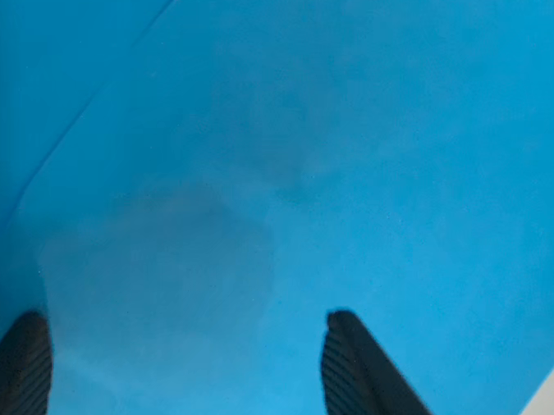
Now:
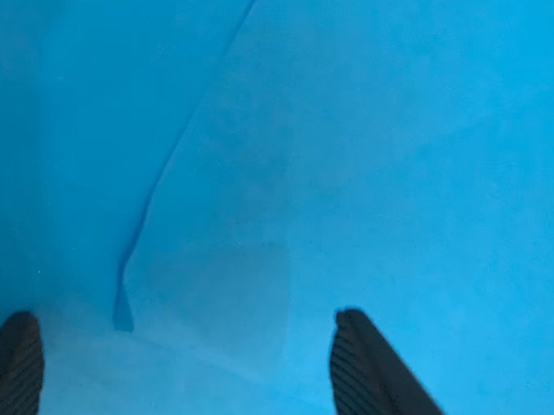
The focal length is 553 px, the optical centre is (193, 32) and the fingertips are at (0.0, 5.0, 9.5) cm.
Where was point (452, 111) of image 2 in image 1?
[369, 130]
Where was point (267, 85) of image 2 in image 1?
[186, 77]
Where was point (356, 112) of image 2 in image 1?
[269, 115]
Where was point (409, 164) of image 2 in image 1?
[314, 186]
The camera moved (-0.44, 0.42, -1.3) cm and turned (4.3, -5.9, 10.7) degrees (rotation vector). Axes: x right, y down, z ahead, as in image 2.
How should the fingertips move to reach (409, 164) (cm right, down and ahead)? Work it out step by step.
Match in image 1: (314, 186)
Lens distortion: small
Corrected for the turn = (314, 186) rotated by (-4.3, 5.9, -10.7) degrees = (411, 205)
Parallax in y = 205 − 164 = 41 px
Pixels from centre = 205 − 32 = 173 px
Depth = (focal length × move down − pixels from centre × move ahead) ÷ parallax = (553 × 0.42 − 173 × (-1.3)) ÷ 41 = (232.26 − (-224.9)) ÷ 41 = 457.16 ÷ 41 = 11.2 cm
Right of the camera ≈ 4.3 cm
Down from the camera ≈ 2.5 cm
From the fingertips = (right, down, depth) − fingertips = (4.3, 2.5, 11.2) − (0.0, 5.0, 9.5) = (4.3, -2.5, 1.7) cm
Between the fingers? no
